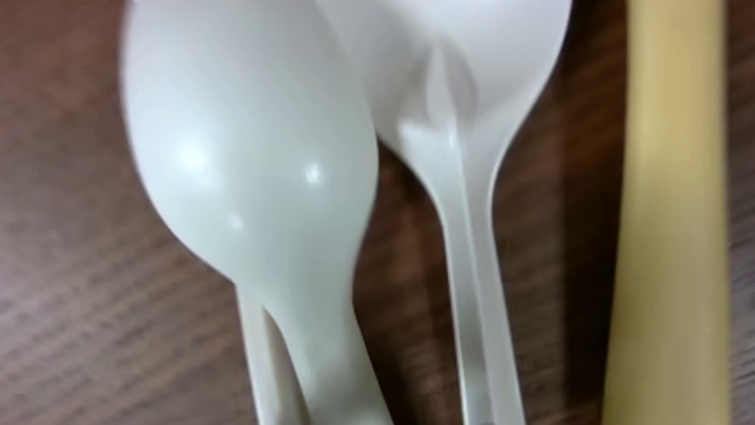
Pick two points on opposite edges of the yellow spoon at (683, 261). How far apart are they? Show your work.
Actual span ≈ 1.7 cm
Edge pixels: (618, 261), (728, 261)
Span in the image = 728 − 618 = 110 px
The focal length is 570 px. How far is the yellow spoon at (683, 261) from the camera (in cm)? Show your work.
Distance from the camera = focal length × actual span ÷ span in the image = 570 × 1.7 ÷ 110 = 8.8 cm
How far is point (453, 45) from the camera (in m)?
0.08
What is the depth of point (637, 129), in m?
0.09
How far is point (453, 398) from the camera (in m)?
0.10
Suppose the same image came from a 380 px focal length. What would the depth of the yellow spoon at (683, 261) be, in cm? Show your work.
Distance from the camera = focal length × actual span ÷ span in the image = 380 × 1.7 ÷ 110 = 5.9 cm
